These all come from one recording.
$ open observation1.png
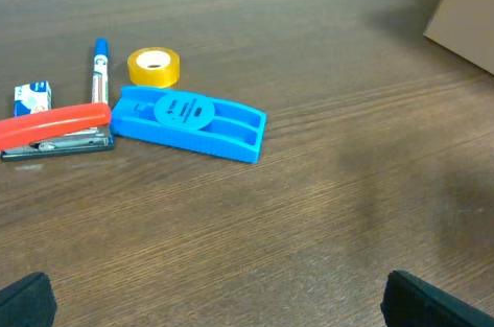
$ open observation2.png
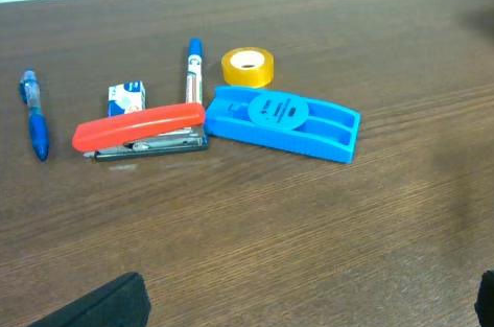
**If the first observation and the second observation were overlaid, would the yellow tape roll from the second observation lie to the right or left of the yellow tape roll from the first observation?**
Right.

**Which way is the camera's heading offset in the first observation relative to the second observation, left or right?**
Right.

